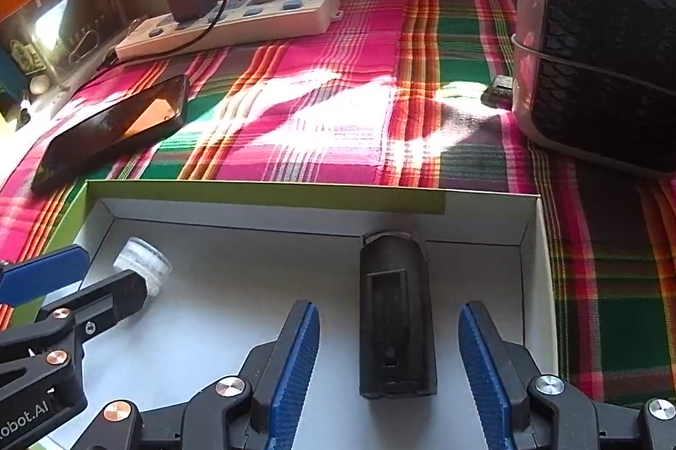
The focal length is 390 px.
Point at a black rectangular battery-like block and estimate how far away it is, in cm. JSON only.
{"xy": [396, 326], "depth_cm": 13.3}
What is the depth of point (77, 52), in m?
0.394
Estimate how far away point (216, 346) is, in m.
0.154
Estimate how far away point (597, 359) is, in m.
0.137
